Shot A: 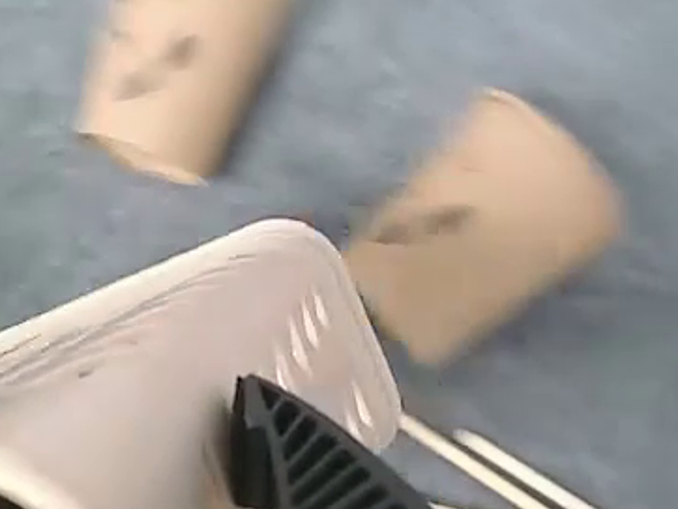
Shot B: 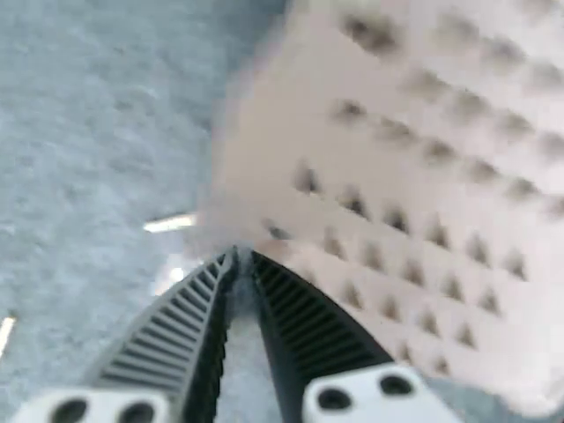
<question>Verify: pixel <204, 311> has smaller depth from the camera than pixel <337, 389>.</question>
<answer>No</answer>
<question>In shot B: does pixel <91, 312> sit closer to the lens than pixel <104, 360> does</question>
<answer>No</answer>
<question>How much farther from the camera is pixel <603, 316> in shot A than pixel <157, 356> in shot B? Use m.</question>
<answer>0.258 metres</answer>
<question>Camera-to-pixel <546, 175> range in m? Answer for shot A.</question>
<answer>0.306 metres</answer>
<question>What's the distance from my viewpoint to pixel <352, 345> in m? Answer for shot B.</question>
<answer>0.090 metres</answer>
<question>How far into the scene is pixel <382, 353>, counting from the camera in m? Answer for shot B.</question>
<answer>0.086 metres</answer>
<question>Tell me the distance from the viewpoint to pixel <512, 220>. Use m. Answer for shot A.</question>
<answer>0.305 metres</answer>
